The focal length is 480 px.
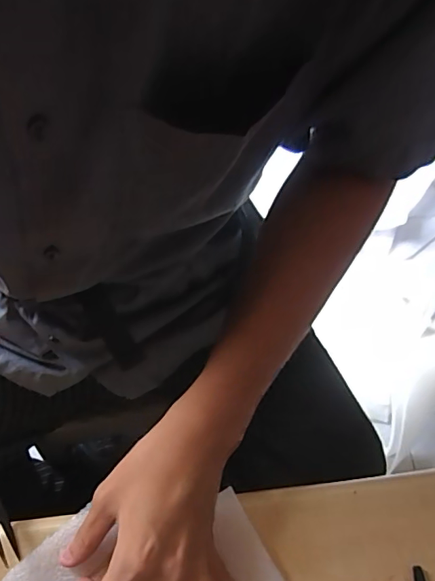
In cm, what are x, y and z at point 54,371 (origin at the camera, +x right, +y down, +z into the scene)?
(-17.1, 8.6, 46.7)

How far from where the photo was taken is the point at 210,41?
9.87 inches

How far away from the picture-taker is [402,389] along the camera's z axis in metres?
1.107

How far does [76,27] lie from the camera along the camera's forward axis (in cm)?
21.8

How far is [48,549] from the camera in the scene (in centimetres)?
28.3

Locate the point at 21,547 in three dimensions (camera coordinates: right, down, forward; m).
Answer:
(-0.136, 0.178, 0.284)

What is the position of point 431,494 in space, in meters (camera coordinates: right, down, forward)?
(0.151, 0.151, 0.347)

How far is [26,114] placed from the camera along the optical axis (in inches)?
9.71

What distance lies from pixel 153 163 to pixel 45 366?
0.911 ft

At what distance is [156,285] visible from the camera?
460mm

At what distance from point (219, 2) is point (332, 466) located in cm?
53.2

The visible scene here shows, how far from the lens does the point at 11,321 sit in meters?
0.447

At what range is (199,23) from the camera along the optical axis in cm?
24.0

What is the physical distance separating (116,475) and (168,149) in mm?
190

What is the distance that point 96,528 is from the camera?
27.2 centimetres

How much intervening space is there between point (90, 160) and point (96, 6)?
0.077 meters
